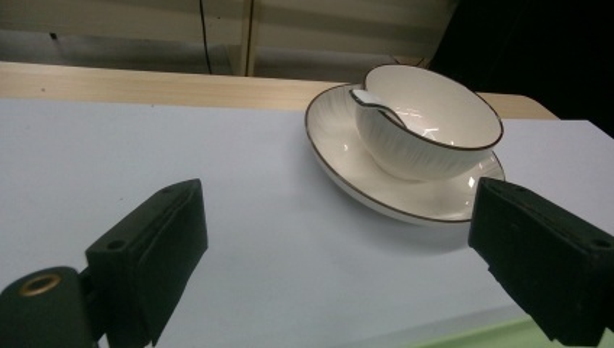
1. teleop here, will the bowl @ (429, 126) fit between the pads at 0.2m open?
Yep.
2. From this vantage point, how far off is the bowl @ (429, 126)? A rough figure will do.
About 0.29m.
